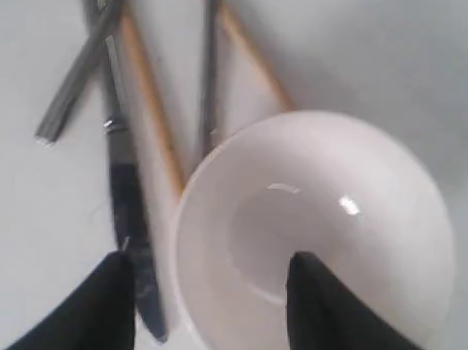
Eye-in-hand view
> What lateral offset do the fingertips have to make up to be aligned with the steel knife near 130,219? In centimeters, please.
3.5 centimeters to the left
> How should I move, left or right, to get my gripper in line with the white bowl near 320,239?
Right
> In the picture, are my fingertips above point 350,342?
Yes
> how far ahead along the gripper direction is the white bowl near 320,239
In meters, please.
Approximately 0.101 meters
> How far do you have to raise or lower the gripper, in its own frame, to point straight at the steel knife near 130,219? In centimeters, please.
3.4 centimeters down
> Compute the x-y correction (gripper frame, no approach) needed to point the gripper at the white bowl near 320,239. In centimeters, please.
5.1 centimeters to the right; 4.6 centimeters down
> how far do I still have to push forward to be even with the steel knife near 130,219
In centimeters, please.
Approximately 9.8 centimeters
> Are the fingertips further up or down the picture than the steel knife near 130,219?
Down
